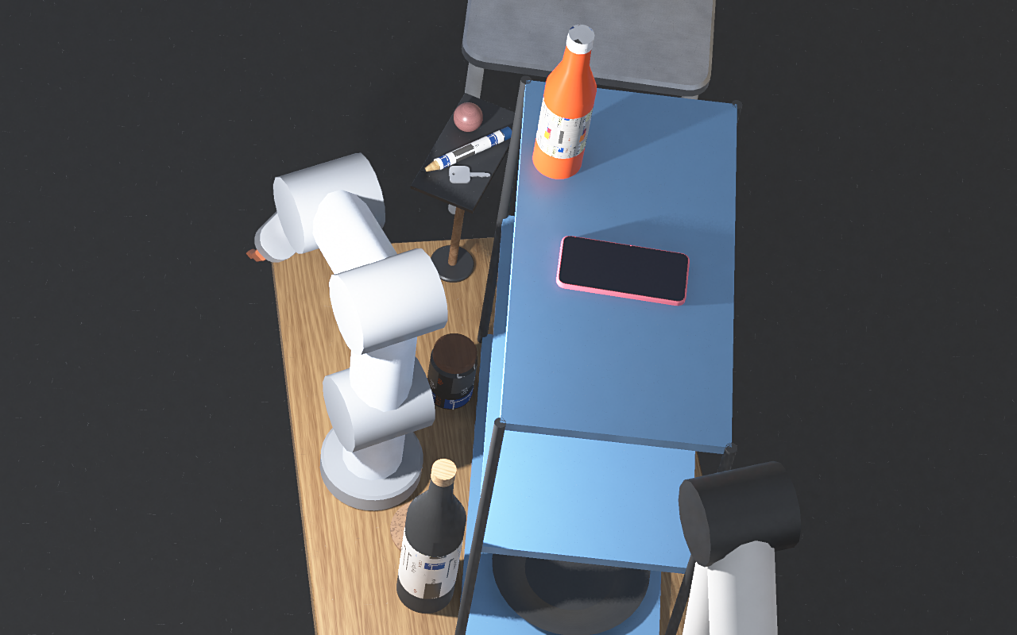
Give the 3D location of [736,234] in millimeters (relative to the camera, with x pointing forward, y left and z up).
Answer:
(5059, -434, 158)

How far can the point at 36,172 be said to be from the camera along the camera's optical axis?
4970mm

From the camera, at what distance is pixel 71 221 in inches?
193.49

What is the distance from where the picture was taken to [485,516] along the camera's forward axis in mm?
3155

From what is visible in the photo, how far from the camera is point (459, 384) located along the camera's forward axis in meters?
3.63

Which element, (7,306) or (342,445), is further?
(7,306)

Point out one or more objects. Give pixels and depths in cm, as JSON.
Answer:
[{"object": "bottle", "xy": [431, 544], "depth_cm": 334.8}]

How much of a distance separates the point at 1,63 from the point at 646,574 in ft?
6.98

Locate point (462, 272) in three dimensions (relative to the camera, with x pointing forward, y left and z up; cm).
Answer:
(380.8, 6.5, 6.4)

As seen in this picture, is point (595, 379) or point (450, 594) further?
point (450, 594)

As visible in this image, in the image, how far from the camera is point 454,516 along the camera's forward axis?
3336 millimetres

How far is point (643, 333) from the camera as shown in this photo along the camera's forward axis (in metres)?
3.09

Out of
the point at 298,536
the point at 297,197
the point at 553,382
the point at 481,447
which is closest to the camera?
the point at 553,382

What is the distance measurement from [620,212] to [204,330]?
5.789 feet

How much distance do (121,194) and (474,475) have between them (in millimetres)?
1576

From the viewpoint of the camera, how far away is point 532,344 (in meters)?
3.06

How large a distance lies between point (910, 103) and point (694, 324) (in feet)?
7.56

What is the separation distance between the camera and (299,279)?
3782 mm
